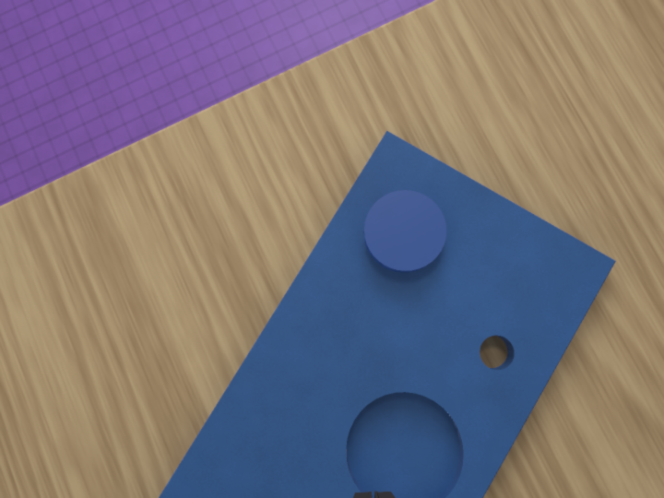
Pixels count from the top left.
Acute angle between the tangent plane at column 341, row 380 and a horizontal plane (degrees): 0
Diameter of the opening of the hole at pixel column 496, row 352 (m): 0.015
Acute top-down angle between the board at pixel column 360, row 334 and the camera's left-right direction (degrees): 58
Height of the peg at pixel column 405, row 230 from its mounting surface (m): 0.009
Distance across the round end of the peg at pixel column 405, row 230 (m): 0.035
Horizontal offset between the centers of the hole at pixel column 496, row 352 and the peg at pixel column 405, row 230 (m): 0.065
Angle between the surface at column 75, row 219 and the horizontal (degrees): 0
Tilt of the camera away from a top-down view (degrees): 8
